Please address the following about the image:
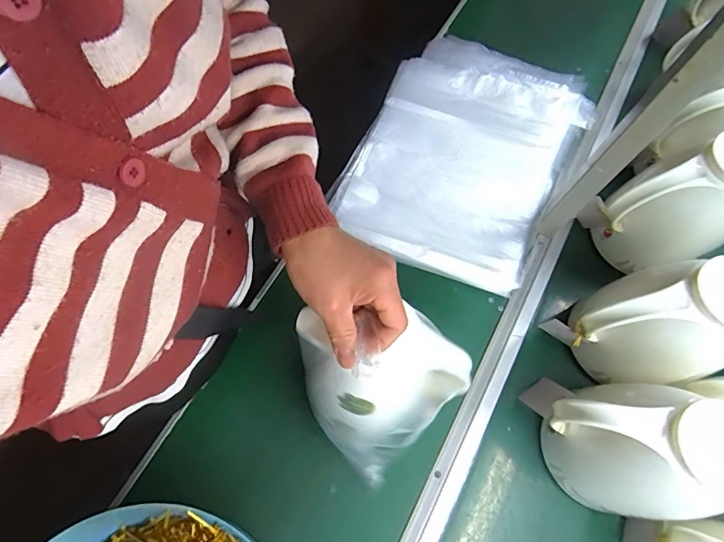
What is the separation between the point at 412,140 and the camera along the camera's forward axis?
0.783m

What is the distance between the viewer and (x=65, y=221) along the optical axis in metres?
0.203

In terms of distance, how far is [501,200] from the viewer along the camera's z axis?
0.756 meters

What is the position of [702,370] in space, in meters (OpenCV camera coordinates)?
(0.385, 0.113, 0.518)

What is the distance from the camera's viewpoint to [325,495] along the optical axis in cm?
57.5

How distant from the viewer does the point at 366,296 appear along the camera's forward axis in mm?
349

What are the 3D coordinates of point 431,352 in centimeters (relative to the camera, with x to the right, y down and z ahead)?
(6.8, 8.0, 42.9)

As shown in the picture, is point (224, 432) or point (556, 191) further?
point (556, 191)

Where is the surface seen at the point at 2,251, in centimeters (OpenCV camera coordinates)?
(-16.0, -0.9, 18.3)

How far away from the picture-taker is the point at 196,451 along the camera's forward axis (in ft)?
1.933

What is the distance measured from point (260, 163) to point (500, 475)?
521mm

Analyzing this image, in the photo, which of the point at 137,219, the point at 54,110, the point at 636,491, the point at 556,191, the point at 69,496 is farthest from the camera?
the point at 556,191

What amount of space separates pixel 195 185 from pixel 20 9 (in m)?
0.130

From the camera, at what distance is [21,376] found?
20.6 centimetres

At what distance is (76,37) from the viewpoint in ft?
0.568

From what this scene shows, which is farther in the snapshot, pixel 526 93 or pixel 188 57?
pixel 526 93

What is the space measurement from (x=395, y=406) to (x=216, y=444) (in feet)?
0.993

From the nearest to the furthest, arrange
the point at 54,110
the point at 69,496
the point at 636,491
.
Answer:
the point at 54,110, the point at 69,496, the point at 636,491

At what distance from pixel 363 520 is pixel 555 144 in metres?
0.701

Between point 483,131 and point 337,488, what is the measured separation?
64.3 cm

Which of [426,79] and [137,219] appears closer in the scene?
[137,219]

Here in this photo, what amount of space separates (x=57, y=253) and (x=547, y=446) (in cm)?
60.1

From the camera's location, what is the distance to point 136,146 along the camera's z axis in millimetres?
232
